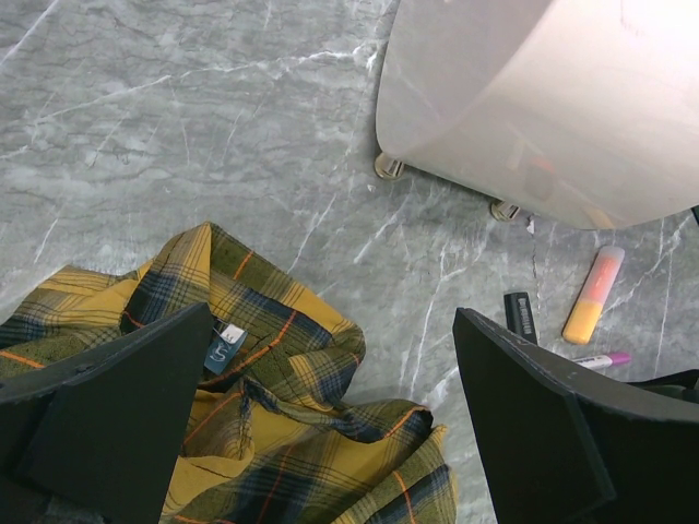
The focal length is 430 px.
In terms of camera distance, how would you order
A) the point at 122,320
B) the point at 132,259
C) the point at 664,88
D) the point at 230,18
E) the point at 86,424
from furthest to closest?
the point at 230,18 > the point at 132,259 > the point at 122,320 > the point at 664,88 > the point at 86,424

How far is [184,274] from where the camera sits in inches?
10.40

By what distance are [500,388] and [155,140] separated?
290 mm

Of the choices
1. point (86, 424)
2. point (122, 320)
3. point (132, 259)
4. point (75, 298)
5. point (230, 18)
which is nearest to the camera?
point (86, 424)

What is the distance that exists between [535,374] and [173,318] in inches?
3.86

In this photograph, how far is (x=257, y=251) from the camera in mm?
319

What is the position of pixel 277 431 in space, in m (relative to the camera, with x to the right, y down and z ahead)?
(-0.042, 0.099, 0.253)

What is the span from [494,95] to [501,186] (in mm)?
98

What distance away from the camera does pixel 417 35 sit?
11.91 inches

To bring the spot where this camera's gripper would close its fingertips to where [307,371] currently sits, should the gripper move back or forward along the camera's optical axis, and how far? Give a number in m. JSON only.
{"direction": "forward", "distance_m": 0.123}

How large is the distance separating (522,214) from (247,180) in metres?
0.270

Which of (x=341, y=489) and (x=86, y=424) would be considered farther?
(x=341, y=489)

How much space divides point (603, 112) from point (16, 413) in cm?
24.3

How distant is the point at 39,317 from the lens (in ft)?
0.790

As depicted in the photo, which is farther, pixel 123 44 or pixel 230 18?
pixel 230 18

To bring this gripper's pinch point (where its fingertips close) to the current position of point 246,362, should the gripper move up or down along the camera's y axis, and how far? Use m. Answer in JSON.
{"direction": "down", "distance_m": 0.035}

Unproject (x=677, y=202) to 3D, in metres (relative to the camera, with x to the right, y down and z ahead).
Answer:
(0.201, -0.038, 0.257)

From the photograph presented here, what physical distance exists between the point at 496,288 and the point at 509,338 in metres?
0.304

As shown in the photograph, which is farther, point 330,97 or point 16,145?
point 330,97

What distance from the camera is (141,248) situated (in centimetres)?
29.0

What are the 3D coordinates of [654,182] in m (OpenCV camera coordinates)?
(0.177, -0.047, 0.245)

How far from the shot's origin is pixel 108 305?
0.242 m

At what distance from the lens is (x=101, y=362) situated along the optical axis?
3.57 inches

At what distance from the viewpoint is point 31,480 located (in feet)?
0.221

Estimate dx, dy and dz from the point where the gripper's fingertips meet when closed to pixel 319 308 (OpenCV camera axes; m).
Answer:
(-0.014, 0.013, 0.154)

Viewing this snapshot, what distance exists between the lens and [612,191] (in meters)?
0.260

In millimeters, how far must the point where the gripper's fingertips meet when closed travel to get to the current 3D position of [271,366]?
102
